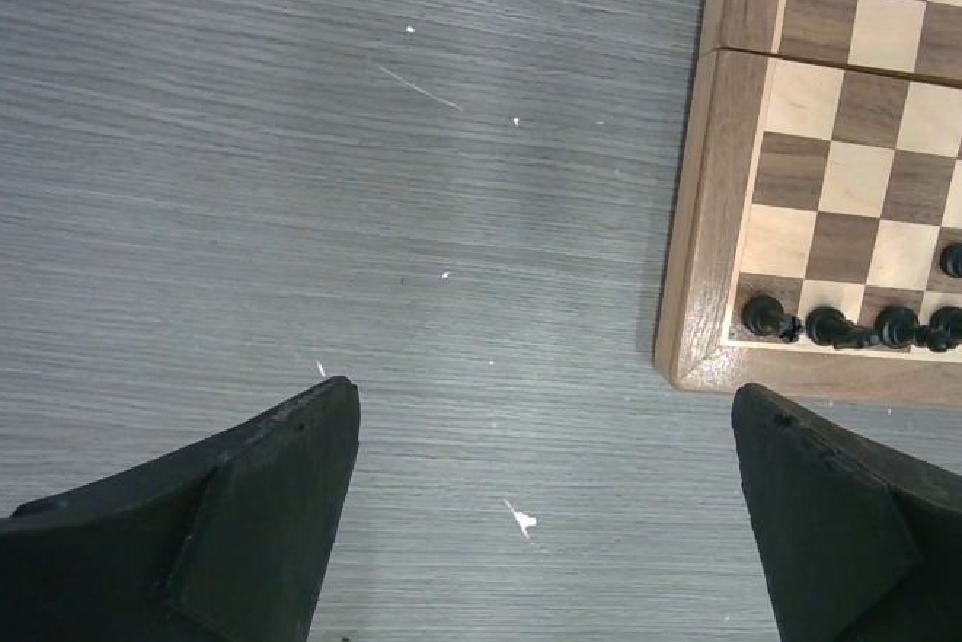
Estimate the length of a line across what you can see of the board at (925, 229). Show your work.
Real size ≈ 14.4 cm
Endpoints: (912, 404), (936, 84)
Size in pixels = sqrt((936 - 912)^2 + (404 - 84)^2) = 321 px
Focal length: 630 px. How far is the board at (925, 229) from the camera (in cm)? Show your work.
Depth = focal length * real size / size in pixels = 630 * 14.4 / 321 = 28.3 cm
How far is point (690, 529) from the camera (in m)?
0.324
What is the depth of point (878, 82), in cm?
26.0
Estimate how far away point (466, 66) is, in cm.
26.1
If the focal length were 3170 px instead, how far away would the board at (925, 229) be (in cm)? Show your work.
Depth = focal length * real size / size in pixels = 3170 * 14.4 / 321 = 142.2 cm
